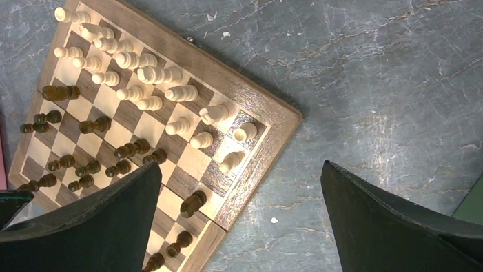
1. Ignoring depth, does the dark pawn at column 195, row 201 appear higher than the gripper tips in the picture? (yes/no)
no
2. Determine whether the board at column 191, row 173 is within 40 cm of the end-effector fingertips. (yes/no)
yes
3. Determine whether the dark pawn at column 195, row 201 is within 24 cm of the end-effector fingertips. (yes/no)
yes
